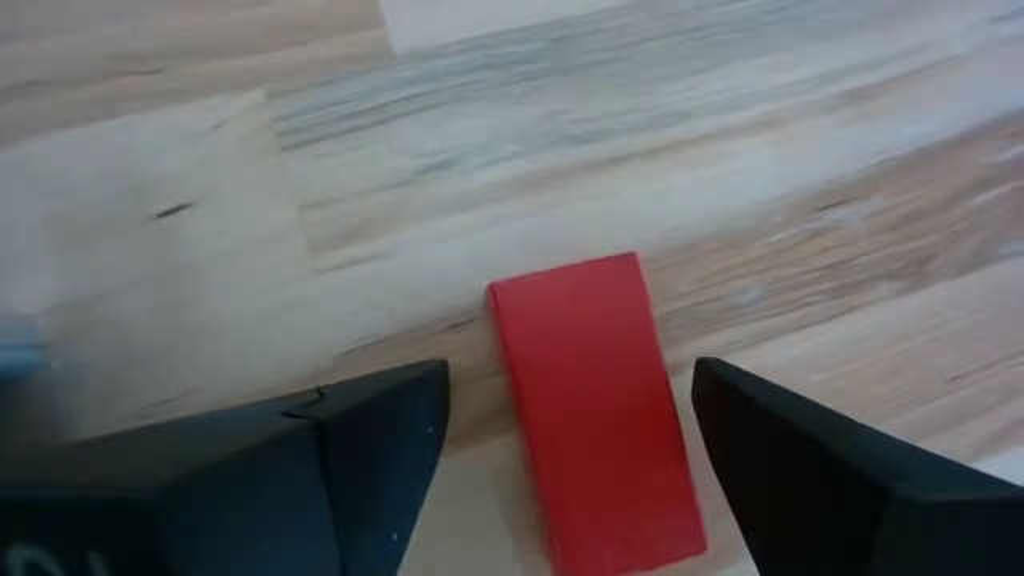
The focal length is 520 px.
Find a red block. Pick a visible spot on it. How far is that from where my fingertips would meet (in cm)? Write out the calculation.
Where the fingertips would meet: at (565, 384), depth ≈ 11.0 cm
Red block: at (584, 365), depth ≈ 10.1 cm
Ahead = object depth - fingertip depth = 10.1 - 11.0 = -0.9 cm
Right of the fingertips ≈ 0.3 cm
Down from the fingertips ≈ -0.5 cm
Total distance = sqrt(ahead^2 + right^2 + down^2) = sqrt((-0.9)^2 + 0.3^2 + (-0.5)^2) = 1.1 cm
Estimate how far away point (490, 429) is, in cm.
10.9
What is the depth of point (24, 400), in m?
0.10
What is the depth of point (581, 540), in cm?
10.0
